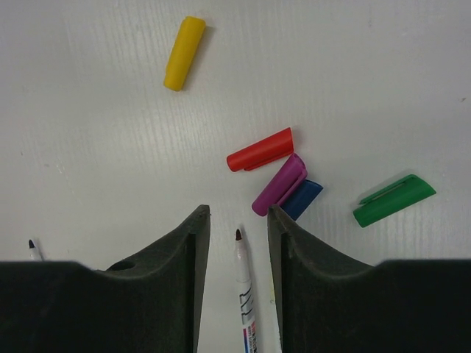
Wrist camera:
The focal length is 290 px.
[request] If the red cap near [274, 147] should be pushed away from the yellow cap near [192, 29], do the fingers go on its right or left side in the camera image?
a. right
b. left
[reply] b. left
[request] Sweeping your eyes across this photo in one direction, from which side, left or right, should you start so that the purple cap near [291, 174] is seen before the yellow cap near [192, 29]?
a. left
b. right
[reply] b. right
